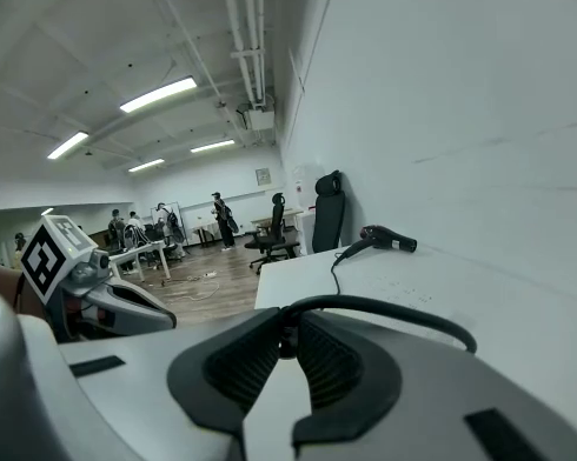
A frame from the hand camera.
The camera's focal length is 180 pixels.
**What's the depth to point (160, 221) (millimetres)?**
4170 millimetres

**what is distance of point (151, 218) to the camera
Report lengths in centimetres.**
470.1 centimetres

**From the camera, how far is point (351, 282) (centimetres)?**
45.9 centimetres

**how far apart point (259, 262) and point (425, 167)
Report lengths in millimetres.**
2960 millimetres

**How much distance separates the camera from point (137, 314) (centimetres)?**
14.7 centimetres

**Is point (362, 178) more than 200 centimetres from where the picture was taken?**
No

